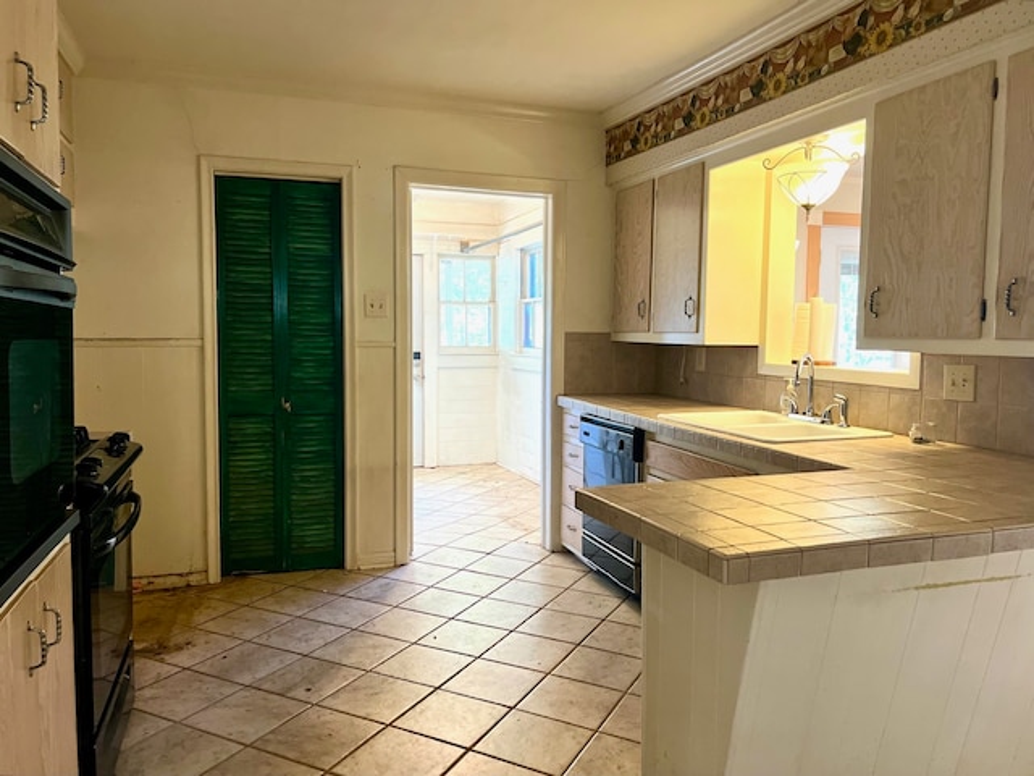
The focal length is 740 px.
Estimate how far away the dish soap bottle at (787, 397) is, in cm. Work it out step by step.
Edge pixels: (787, 379), (789, 415)
True size: about 15.9 cm
Size in pixels = sqrt((789 - 787)^2 + (415 - 379)^2) = 36 px
Distance = focal length * true size / size in pixels = 740 * 15.9 / 36 = 326.8 cm
